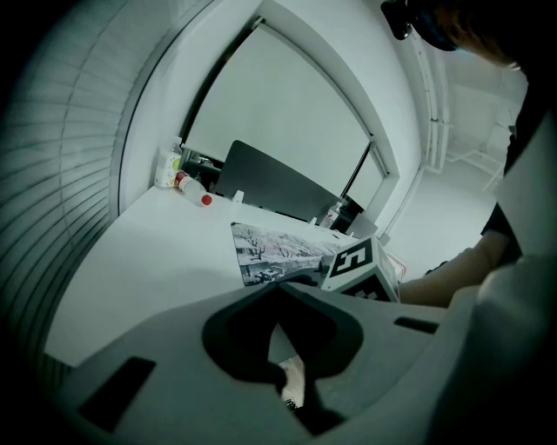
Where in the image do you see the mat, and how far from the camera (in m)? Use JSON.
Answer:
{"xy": [279, 252], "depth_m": 0.386}

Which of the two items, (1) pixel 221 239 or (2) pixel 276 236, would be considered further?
(2) pixel 276 236

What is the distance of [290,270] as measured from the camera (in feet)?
1.08

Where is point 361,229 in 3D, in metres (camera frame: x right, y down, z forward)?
(0.933, 0.103, 1.314)

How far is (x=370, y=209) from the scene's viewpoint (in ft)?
5.50

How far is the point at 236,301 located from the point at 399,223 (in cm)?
325.0

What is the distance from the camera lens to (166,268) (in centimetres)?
17.3

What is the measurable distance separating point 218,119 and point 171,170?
361 mm

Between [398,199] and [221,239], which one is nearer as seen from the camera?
[221,239]

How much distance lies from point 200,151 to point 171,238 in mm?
515

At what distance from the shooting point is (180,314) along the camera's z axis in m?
0.05

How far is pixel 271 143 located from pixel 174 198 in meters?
0.57

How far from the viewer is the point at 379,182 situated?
1.55m

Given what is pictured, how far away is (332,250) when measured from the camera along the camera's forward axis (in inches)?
24.55

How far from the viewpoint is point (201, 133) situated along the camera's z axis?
50.4 centimetres

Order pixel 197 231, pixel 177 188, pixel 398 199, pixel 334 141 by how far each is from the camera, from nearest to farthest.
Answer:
pixel 197 231 → pixel 177 188 → pixel 334 141 → pixel 398 199

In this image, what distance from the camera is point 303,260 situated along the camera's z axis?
0.41 meters

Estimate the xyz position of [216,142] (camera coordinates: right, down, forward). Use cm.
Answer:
(-30.2, -38.8, 55.7)
